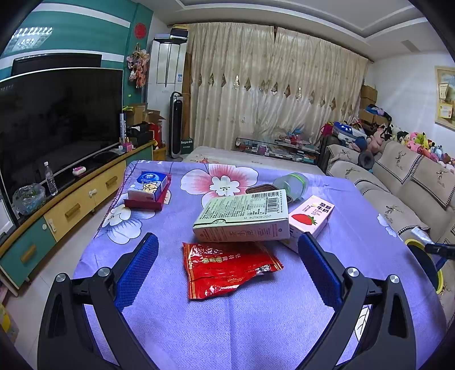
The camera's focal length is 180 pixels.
How far away from the viewer does the pink strawberry milk box seen at (311,217) sit?
(A) 23.4 centimeters (B) 34.7 centimeters
A
Need the farther of the red snack wrapper and the red box seen at (144,204) from the camera.
(A) the red box (B) the red snack wrapper
A
Please tell me how long the pale green carton is.
(A) 11.6 centimeters (B) 21.3 centimeters (C) 39.3 centimeters
A
